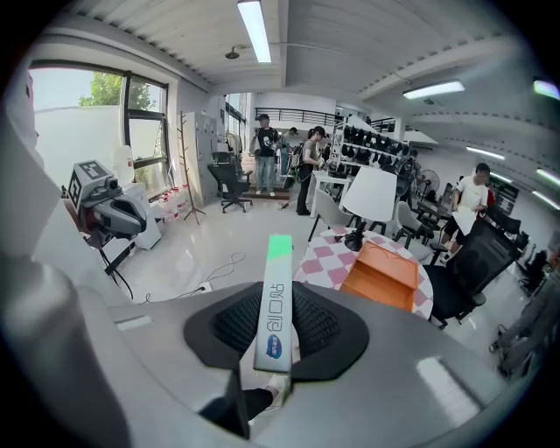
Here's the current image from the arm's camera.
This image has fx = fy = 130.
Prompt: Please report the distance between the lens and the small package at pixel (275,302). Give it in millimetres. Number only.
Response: 89

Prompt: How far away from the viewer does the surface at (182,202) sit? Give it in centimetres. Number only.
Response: 214.8

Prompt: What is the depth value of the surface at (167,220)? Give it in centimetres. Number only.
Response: 176.1

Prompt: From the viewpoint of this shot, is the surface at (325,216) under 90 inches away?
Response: yes

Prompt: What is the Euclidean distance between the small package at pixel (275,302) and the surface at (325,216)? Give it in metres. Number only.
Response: 1.348

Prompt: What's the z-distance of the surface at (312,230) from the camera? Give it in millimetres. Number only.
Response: 1667

